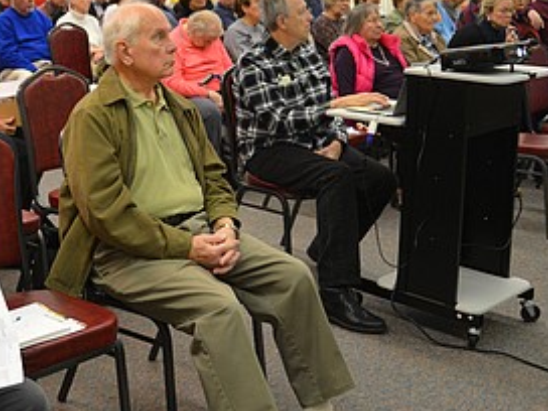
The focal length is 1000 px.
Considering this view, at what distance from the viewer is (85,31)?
683cm

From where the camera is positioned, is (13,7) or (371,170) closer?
(371,170)

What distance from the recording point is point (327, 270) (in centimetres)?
380

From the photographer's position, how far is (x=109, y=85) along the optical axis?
2745mm

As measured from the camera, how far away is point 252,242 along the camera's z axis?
2882mm

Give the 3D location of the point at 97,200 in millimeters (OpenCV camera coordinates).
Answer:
(-461, -12, 2600)

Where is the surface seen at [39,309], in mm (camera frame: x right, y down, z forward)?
(-594, 265, 2502)

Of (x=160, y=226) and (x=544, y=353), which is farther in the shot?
(x=544, y=353)

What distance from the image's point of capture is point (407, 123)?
12.3 feet

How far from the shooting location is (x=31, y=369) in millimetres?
2279

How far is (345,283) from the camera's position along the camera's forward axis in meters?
3.82

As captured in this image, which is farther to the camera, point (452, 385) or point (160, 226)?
point (452, 385)

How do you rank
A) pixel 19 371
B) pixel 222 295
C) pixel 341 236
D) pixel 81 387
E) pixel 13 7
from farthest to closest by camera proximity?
pixel 13 7
pixel 341 236
pixel 81 387
pixel 222 295
pixel 19 371

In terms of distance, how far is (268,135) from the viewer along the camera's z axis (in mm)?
3974

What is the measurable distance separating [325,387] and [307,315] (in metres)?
0.20

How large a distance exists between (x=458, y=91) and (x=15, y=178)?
163 centimetres

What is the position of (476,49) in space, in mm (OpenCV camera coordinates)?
(711, -558, 3698)

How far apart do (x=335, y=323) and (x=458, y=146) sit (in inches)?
32.1

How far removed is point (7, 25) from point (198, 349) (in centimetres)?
493

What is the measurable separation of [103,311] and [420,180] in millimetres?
1601

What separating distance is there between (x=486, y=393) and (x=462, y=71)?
115 centimetres

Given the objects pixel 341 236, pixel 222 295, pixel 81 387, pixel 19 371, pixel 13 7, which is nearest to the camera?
pixel 19 371

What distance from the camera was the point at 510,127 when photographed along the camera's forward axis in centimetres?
398
